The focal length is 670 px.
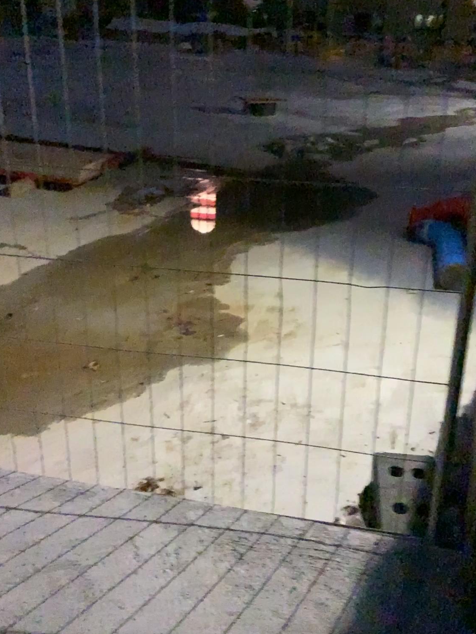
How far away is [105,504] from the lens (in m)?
2.27

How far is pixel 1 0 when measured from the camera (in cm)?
187

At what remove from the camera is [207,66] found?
71.3 inches

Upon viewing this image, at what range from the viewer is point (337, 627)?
179cm

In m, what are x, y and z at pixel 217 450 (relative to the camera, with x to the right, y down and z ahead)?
(-0.09, 0.57, 2.91)

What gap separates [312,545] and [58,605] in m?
0.74

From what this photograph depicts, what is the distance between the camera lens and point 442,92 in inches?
67.1

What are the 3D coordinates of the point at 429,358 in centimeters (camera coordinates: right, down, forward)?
(104, 23, 364)

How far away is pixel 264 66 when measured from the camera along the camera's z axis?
5.82ft

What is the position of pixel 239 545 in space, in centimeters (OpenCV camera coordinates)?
(0, 69, 208)

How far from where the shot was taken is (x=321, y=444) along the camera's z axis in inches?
118

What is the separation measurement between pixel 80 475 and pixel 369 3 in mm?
2038

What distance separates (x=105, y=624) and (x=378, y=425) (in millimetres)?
1682

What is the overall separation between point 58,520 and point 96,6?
1.56 metres

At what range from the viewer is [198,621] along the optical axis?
1.83 meters

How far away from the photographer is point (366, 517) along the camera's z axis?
2.32 metres
